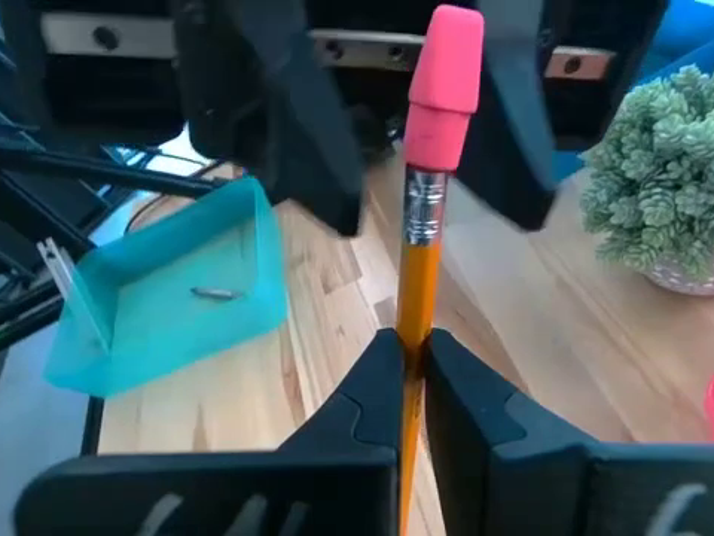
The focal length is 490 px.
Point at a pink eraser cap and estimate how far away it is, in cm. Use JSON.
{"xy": [445, 82], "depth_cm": 8.0}
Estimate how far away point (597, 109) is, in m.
0.148
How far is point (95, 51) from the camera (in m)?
0.125
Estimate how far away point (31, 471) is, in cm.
163.4
